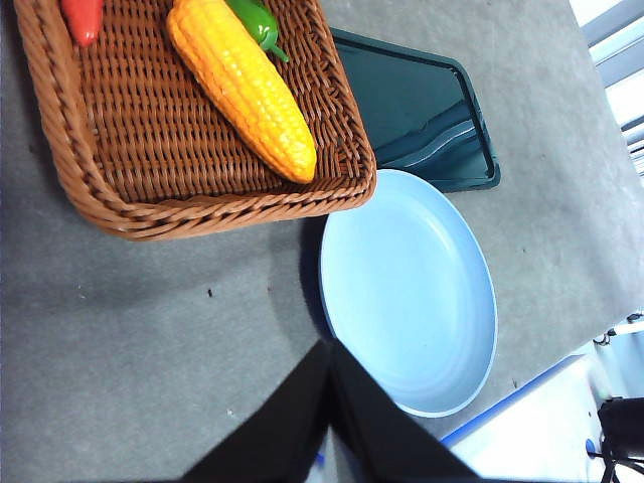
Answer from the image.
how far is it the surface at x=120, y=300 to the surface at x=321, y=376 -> 8 in
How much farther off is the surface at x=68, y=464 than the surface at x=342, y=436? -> 5 in
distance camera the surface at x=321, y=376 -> 4 in
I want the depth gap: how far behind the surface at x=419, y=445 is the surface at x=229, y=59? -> 8 in
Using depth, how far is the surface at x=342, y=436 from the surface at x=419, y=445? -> 1 in
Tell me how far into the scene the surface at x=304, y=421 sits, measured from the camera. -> 3 in
